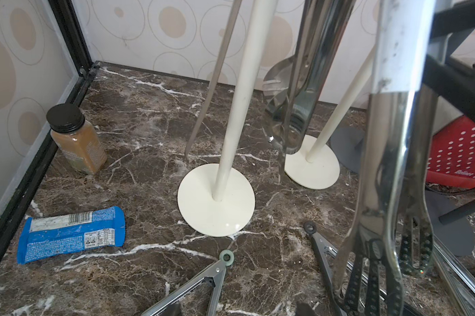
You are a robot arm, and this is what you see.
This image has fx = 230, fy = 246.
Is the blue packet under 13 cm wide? Yes
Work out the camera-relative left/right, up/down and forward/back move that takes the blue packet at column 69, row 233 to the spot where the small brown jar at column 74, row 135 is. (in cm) Right: 0.9 cm, up: 13.1 cm and back: 0.3 cm
